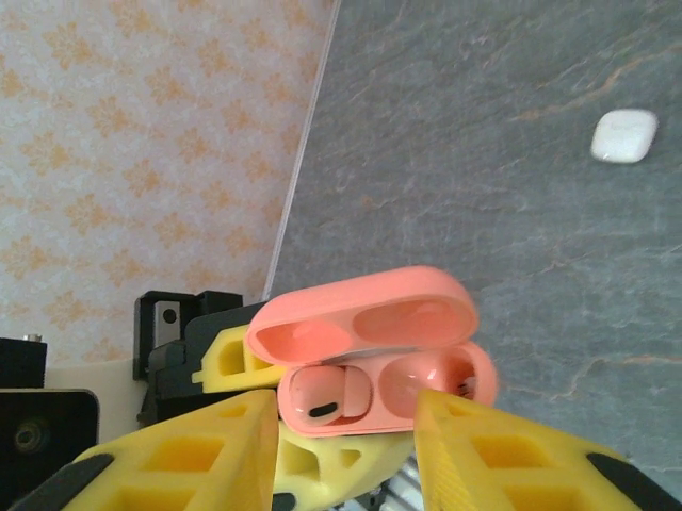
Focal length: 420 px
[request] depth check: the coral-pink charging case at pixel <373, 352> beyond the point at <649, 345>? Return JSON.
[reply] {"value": false}
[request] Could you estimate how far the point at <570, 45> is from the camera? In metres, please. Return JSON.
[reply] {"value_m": 0.422}
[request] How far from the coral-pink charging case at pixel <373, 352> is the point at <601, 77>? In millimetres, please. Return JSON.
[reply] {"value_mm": 423}
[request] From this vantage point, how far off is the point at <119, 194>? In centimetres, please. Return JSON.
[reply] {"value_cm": 61.8}
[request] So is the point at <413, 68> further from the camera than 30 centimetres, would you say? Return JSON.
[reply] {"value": true}
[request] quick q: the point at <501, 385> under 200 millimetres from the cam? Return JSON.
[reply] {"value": false}
